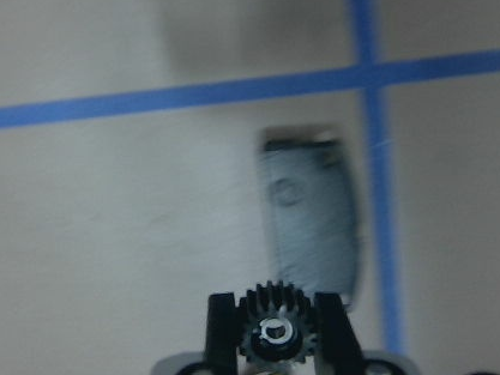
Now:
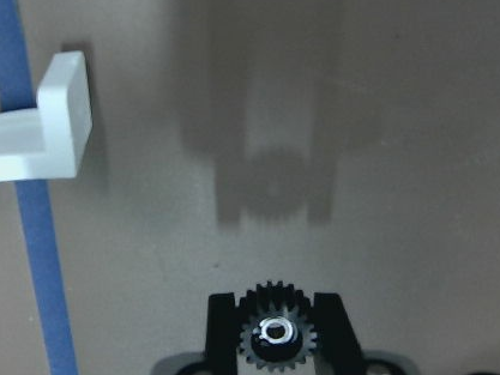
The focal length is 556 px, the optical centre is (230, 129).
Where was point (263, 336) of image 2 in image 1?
on the gripper
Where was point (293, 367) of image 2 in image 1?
on the gripper
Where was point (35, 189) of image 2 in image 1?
out of view
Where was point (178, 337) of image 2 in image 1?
[4, 354]
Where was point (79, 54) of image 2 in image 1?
out of view
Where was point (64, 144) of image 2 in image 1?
out of view
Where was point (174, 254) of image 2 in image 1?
out of view
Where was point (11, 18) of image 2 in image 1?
out of view
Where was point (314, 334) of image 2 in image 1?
on the gripper
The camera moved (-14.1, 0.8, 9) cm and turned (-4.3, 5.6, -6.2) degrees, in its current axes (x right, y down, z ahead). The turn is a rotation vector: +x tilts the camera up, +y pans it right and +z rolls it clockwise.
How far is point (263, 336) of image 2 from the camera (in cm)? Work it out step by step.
In image 1: it moves with the camera, so can't triangulate
Depth: about 13.5 cm
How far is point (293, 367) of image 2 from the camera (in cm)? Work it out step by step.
In image 1: it moves with the camera, so can't triangulate
Depth: about 13.0 cm
